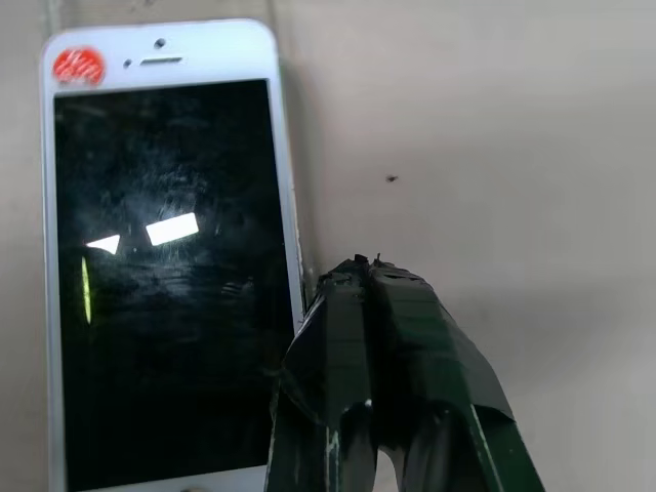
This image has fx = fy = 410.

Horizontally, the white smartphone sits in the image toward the left.
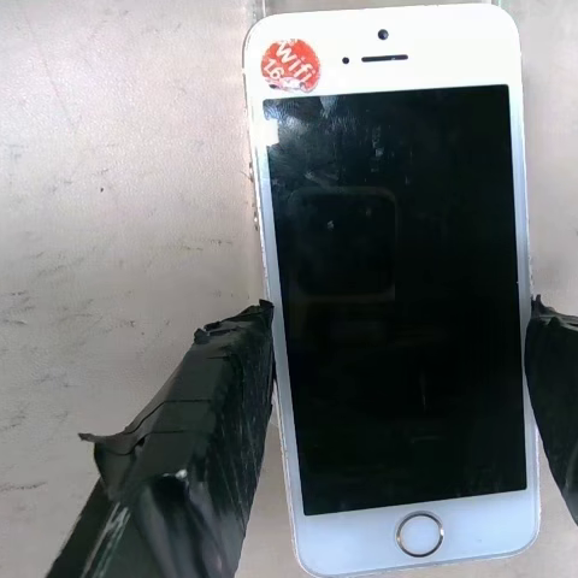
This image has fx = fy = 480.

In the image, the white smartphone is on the right.
